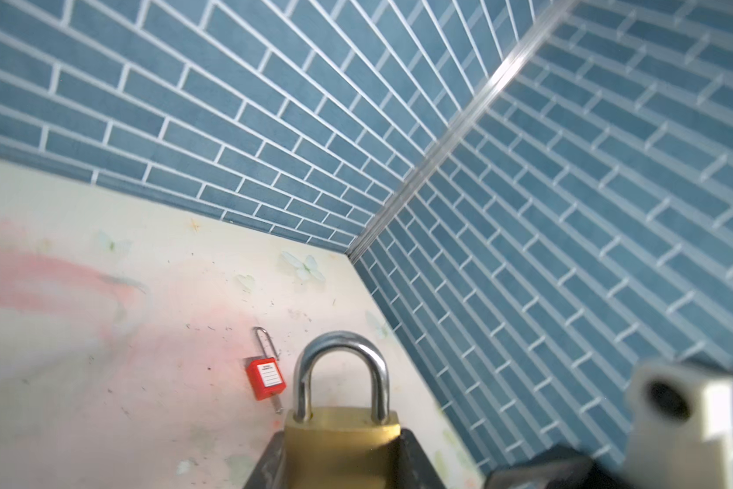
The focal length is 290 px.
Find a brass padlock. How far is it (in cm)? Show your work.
Location: (340, 443)
Opposite edges: (286, 417), (397, 420)
Size in pixels = √((397 − 286)² + (420 − 417)²) = 111 px
Physical size ≈ 3.4 cm
Distance = focal length × physical size ÷ size in pixels = 290 × 3.4 ÷ 111 = 8.9 cm
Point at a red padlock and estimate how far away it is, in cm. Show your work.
Location: (261, 370)
Opposite edges: (247, 365), (279, 358)
Size in pixels = √((279 − 247)² + (365 − 358)²) = 33 px
Physical size ≈ 4.6 cm
Distance = focal length × physical size ÷ size in pixels = 290 × 4.6 ÷ 33 = 40.4 cm
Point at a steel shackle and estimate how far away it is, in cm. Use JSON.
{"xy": [334, 341], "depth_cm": 8.5}
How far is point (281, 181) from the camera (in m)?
0.637
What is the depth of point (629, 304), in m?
0.521
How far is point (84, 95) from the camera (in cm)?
39.6
